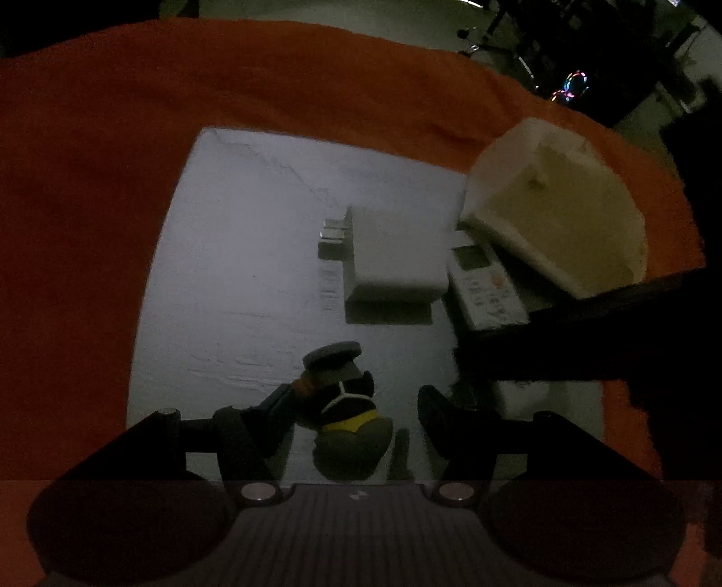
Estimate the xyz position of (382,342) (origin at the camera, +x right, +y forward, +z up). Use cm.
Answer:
(1.5, 20.4, -2.0)

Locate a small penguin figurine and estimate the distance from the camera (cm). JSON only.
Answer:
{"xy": [342, 406], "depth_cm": 15.1}

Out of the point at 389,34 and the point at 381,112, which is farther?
the point at 389,34

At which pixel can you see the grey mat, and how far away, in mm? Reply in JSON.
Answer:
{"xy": [235, 270], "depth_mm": 199}

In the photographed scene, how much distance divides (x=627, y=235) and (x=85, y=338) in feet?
1.296

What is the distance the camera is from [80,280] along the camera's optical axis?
0.182 meters

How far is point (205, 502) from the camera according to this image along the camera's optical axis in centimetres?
5.3

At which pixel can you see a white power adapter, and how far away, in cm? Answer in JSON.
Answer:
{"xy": [397, 249], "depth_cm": 20.2}

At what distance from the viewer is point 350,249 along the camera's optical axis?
0.202 meters

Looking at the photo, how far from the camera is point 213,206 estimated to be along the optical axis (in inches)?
8.27

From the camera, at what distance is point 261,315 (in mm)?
193

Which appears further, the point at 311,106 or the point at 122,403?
the point at 311,106

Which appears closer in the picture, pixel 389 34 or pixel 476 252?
pixel 476 252

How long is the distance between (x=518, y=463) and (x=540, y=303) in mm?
125

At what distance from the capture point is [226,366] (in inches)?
7.05

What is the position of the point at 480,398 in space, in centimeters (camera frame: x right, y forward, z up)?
(7.8, 20.0, -5.7)

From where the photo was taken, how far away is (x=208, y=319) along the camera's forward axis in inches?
7.30

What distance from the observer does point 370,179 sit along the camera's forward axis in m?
0.246

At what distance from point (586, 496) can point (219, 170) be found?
26.6cm

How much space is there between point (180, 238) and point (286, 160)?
0.099 meters
